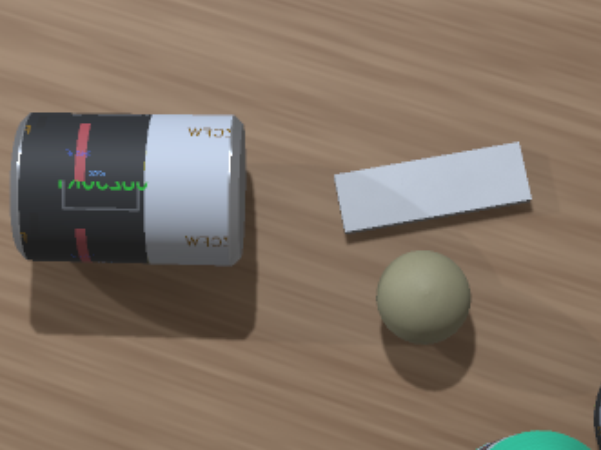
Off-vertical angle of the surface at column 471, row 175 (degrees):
90
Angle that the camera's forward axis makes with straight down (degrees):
10
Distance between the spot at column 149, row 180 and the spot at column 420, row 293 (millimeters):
139
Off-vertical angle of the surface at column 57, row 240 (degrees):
34
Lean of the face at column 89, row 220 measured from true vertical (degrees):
54
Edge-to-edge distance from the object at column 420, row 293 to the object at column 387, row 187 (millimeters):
20
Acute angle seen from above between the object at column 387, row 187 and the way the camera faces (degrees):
83
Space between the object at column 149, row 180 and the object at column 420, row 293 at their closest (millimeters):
68
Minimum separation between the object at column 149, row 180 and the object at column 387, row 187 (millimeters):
45
